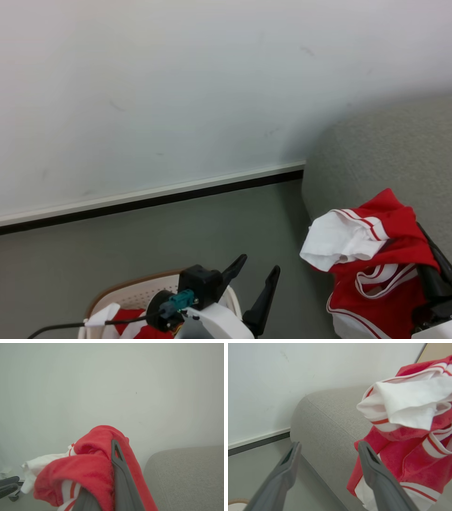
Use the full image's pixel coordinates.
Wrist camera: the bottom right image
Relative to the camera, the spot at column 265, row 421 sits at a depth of 63.0 cm.
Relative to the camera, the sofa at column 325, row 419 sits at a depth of 48.0 cm.
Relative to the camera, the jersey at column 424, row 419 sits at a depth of 12.2 cm.
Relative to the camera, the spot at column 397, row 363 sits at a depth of 124.7 cm.
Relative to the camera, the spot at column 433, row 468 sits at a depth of 18.4 cm.
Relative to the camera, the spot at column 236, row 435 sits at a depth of 55.7 cm.
